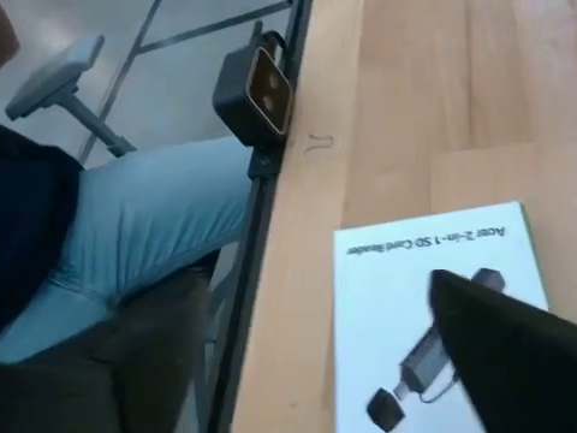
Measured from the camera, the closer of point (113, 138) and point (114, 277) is point (114, 277).
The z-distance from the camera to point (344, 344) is 17.0 cm.
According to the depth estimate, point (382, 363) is 16.0 cm from the camera.
